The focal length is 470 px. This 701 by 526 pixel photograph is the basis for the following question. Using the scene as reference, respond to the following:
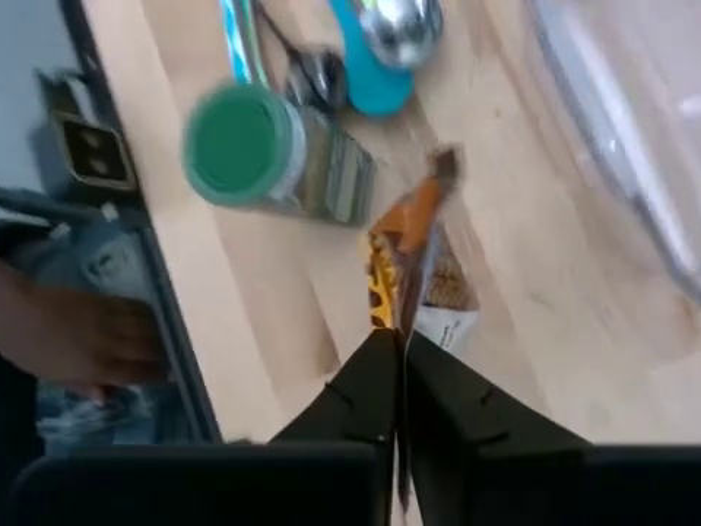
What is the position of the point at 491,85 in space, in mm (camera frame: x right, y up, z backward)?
(72, 90, -239)

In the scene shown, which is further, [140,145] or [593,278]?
[140,145]

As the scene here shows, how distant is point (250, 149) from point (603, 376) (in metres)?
0.185

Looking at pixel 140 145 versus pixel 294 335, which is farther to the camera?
pixel 140 145

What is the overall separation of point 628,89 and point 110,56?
0.323 metres

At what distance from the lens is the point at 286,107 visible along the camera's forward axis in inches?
6.36

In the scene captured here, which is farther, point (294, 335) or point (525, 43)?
point (294, 335)

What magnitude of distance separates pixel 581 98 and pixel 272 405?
0.230 metres

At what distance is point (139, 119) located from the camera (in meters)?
0.316

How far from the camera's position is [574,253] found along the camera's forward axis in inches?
8.75

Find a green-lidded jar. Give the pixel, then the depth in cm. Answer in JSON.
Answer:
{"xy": [243, 143], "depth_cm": 16.1}

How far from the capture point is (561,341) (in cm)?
22.2

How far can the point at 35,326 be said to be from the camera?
319 millimetres

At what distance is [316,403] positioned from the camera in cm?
6.9

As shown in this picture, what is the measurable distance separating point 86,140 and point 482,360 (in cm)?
26.1

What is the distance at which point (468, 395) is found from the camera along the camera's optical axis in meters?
0.071

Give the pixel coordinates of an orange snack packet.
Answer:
(414,278)

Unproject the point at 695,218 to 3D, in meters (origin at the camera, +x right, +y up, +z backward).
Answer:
(0.152, 0.020, -0.206)

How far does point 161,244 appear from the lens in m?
0.306
